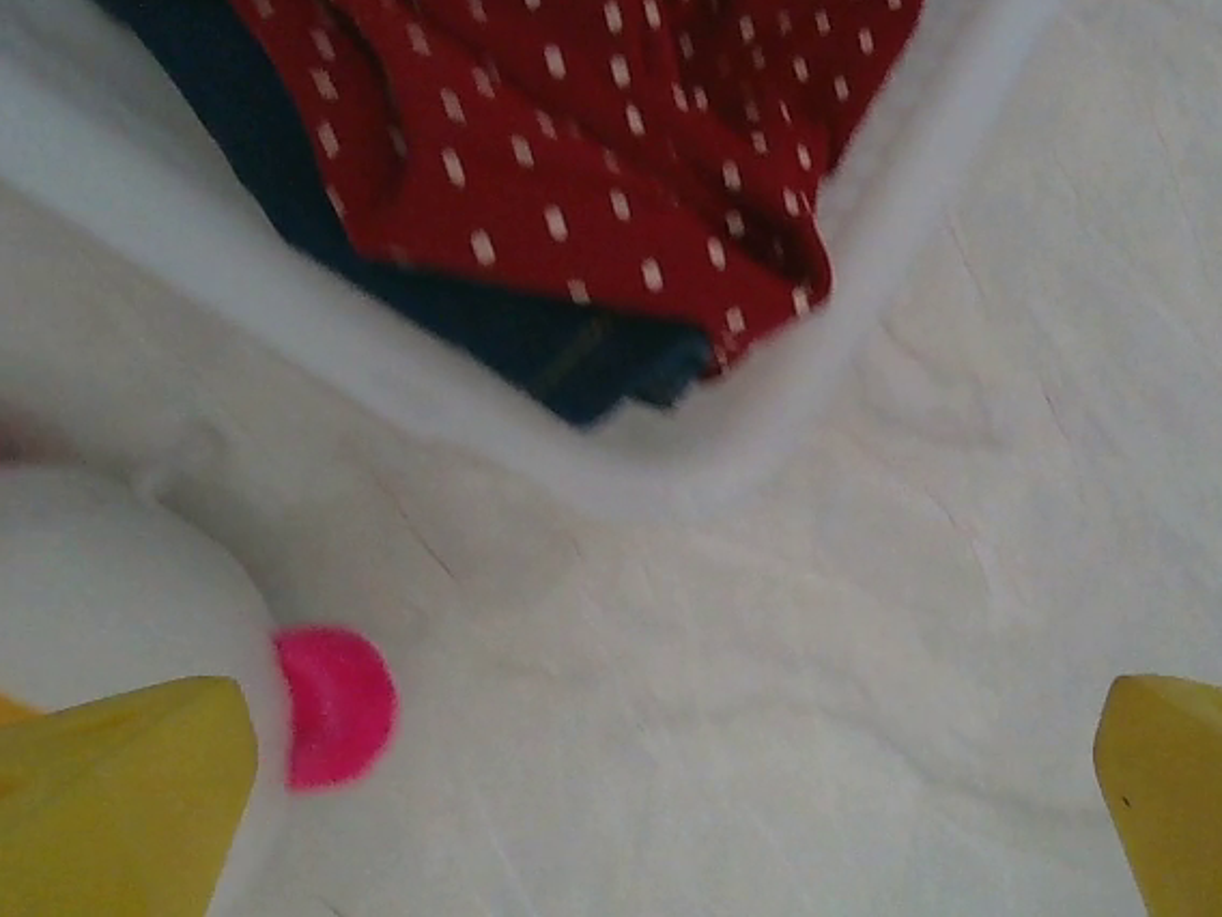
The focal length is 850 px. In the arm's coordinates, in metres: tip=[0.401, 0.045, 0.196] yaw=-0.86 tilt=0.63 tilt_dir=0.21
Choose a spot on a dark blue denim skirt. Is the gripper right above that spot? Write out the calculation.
Dark blue denim skirt: pixel (605, 354)
Where the gripper would land: (479, 569)
Gap right in the image ≈ 0.006 m
Gap up in the image ≈ 0.048 m
Image right, in the arm's axes = (cos(yaw), sin(yaw)) = (cos(-0.86), sin(-0.86)) = (0.652, -0.758)
Image up, in the arm's axes = (-sin(yaw), cos(yaw)) = (0.758, 0.652)
Move = gap right · image right + gap up · image up = 0.006 · (0.652, -0.758) + 0.048 · (0.758, 0.652) = (0.040, 0.027) m
Goal = tip + move = (0.401, 0.045) + (0.040, 0.027) = (0.441, 0.072) m
Length of the move = √(0.040² + 0.027²) = 0.048 m
Lined up (within 0.02 m)? 0.048 ≥ 0.02, so no
